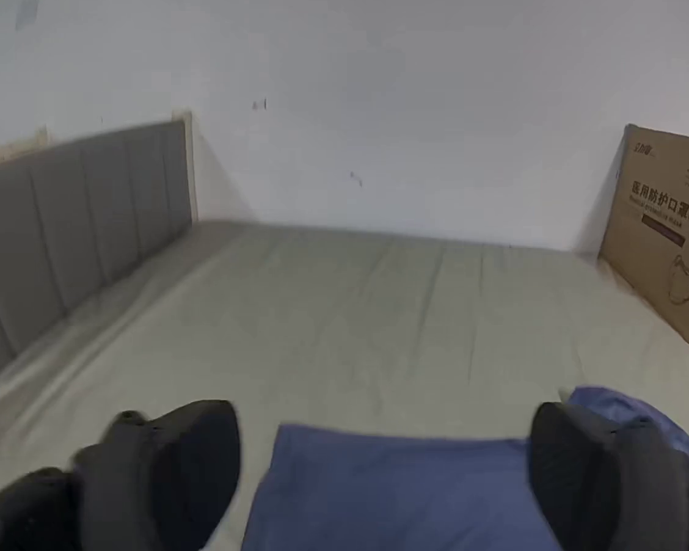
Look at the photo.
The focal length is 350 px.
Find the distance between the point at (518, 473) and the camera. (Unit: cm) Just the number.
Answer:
37.0
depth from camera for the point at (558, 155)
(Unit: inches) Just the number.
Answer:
37.3
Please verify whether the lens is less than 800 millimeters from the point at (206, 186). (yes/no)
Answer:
No
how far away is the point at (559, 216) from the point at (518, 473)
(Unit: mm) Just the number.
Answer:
969
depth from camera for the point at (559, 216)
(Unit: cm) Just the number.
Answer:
103.9
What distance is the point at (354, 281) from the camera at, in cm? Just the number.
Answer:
82.6
